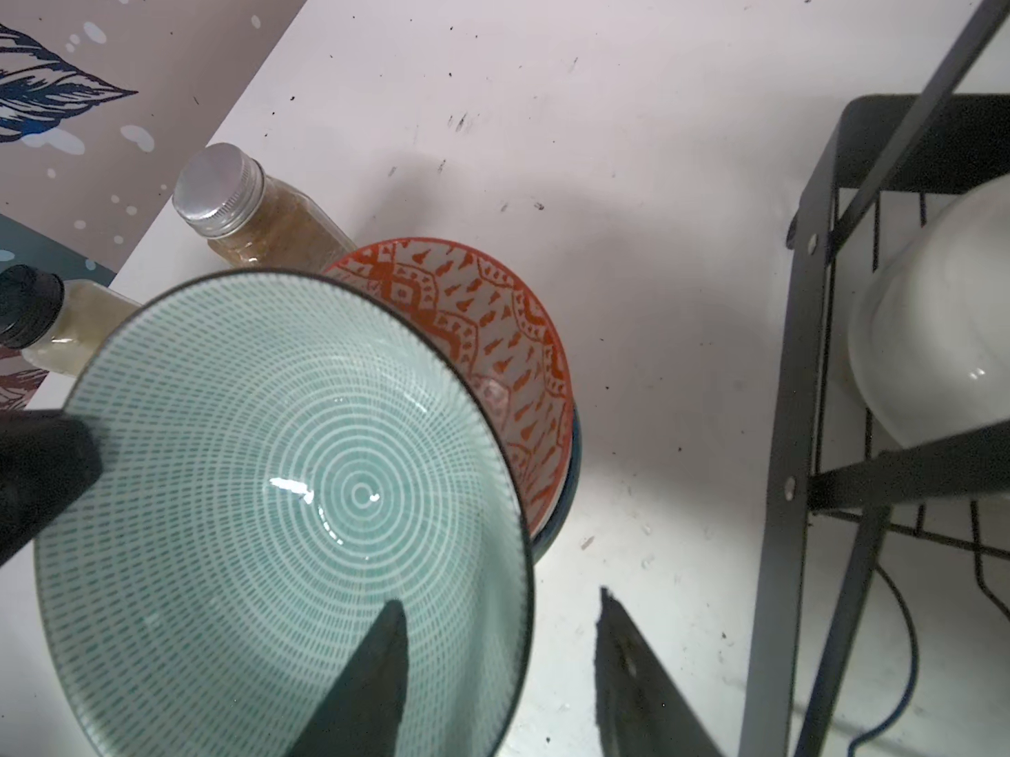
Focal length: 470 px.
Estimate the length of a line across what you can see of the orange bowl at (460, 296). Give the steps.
Real size ≈ 9.7 cm
Edges: (394, 239), (568, 461)
Apparent size = √((568 − 394)² + (461 − 239)²) = 282 px
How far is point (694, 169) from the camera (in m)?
0.282
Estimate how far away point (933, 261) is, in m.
0.161
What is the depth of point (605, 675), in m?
0.081
